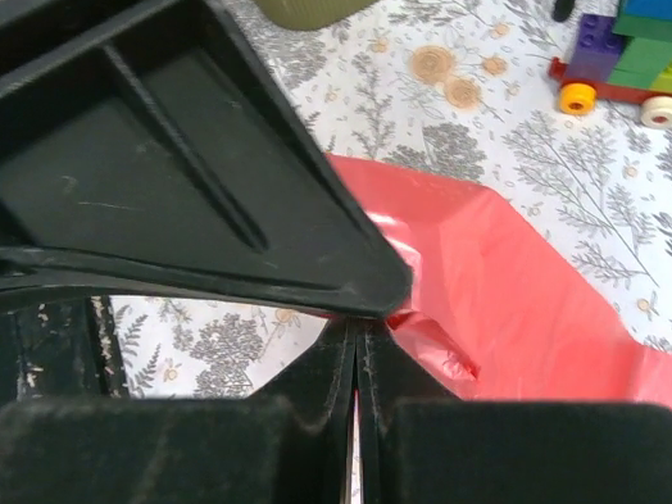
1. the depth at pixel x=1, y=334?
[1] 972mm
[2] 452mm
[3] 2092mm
[2] 452mm
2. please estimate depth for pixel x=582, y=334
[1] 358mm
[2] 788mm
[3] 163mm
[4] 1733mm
[1] 358mm
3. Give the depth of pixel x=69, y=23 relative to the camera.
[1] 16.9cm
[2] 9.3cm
[2] 9.3cm
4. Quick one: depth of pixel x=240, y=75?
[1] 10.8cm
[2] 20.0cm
[1] 10.8cm
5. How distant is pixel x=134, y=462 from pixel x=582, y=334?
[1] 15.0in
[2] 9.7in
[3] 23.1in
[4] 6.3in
[1] 15.0in
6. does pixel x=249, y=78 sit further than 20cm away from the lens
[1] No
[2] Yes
[1] No
